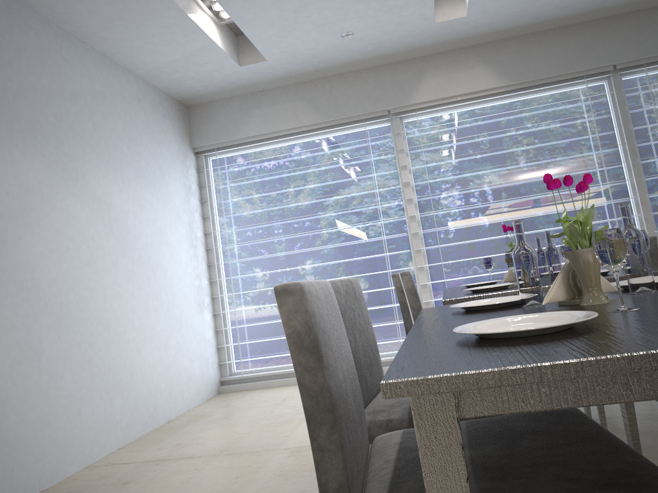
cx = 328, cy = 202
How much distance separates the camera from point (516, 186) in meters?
4.60

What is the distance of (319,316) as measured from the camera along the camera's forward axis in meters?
0.83

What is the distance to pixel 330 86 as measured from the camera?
190 inches

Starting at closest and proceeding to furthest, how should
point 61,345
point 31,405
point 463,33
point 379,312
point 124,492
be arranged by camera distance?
point 124,492 → point 31,405 → point 61,345 → point 463,33 → point 379,312

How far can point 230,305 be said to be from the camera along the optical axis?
4.96 m

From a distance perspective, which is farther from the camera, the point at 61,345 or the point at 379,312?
the point at 379,312

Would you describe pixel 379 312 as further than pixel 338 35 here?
Yes

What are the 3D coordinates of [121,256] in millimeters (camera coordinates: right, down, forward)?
(-1327, 350, 3639)

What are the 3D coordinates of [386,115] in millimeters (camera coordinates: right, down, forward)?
(486, -727, 4800)

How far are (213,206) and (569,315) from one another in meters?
4.39

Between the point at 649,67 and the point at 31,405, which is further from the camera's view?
the point at 649,67

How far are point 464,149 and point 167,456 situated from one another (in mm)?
3169

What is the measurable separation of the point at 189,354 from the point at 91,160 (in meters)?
1.69

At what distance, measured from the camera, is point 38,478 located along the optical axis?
2639mm

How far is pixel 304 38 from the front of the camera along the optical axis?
4046mm

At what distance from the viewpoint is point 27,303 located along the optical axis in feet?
9.06

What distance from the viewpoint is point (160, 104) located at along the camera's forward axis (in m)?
4.56

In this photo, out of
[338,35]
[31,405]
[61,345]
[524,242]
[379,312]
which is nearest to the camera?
[524,242]

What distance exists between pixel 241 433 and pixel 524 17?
348cm

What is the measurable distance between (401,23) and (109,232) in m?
2.44

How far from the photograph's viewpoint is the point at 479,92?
4622 millimetres

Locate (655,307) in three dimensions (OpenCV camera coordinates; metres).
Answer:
(0.54, 0.17, 0.93)

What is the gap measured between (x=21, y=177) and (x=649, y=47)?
441 centimetres
